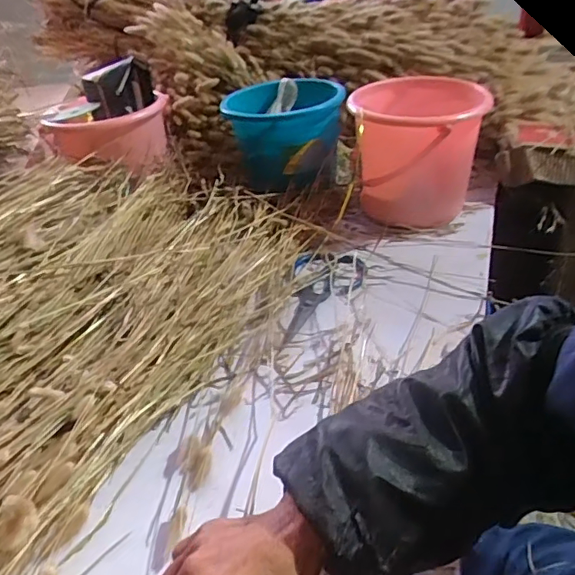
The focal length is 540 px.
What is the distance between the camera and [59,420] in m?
0.557

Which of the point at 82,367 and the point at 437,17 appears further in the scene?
the point at 437,17

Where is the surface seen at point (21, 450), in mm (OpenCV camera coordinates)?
(-255, 156, 522)

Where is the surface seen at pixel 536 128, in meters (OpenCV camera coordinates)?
(0.437, -0.278, 0.951)

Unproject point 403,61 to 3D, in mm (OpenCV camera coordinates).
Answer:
(220, -427, 1025)

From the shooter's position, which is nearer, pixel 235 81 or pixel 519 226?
pixel 519 226

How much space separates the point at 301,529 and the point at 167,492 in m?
0.227

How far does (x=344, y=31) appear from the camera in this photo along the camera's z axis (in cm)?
108.0

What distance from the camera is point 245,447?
564 mm

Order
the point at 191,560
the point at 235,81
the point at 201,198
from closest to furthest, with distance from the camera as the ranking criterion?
the point at 191,560
the point at 201,198
the point at 235,81

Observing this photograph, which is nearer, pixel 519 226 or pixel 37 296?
pixel 37 296

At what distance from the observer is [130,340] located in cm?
64.3

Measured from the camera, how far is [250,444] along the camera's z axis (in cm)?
56.7

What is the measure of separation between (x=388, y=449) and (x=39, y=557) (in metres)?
0.334

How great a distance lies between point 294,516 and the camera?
1.163 ft

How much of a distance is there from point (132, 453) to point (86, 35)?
1054 millimetres

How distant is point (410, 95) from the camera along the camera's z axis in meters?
0.909

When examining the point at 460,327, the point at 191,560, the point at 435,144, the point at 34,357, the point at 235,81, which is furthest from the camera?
the point at 235,81

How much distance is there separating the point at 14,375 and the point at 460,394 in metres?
0.469

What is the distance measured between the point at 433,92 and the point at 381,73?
6.71 inches

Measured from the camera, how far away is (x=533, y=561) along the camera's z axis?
1.491 feet

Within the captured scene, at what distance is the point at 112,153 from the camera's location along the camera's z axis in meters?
0.944

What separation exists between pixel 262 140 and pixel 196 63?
0.286m
